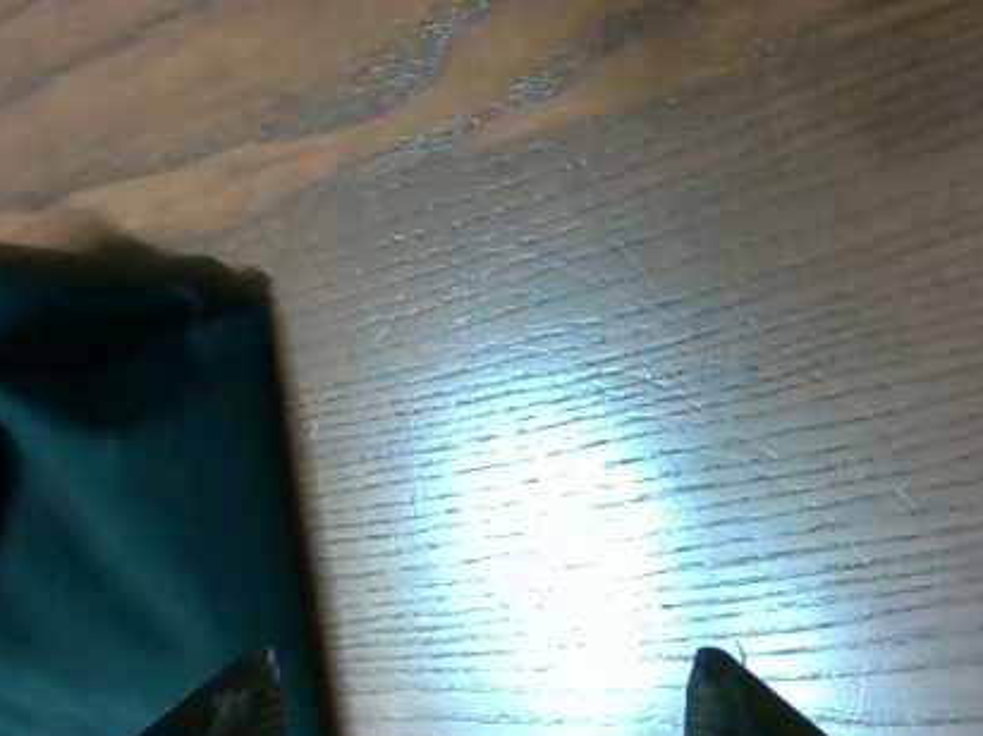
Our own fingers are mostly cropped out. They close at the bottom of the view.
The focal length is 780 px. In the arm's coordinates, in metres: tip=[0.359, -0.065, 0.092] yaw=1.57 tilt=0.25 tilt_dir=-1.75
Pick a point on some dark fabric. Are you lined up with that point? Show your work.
Dark fabric: at (8, 524)
Going straight down, the gripper lands at: (589, 415)
Error right in the picture ≈ -0.165 m
Error up in the picture ≈ -0.045 m
Picture right, in the arm's axes = (cos(yaw), sin(yaw)) = (cos(1.57), sin(1.57)) = (0.001, 1.000)
Picture up, in the arm's axes = (-sin(yaw), cos(yaw)) = (-1.000, 0.001)
Move = error right * picture right + error up * picture up = -0.165 * (0.001, 1.000) + (-0.045) * (-1.000, 0.001) = (0.045, -0.165) m
Target = tip + move = (0.359, -0.065) + (0.045, -0.165) = (0.404, -0.230) m
Length of the move = sqrt(0.045^2 + (-0.165)^2) = 0.171 m
Lined up (within 0.02 m)? 0.171 >= 0.02, so no
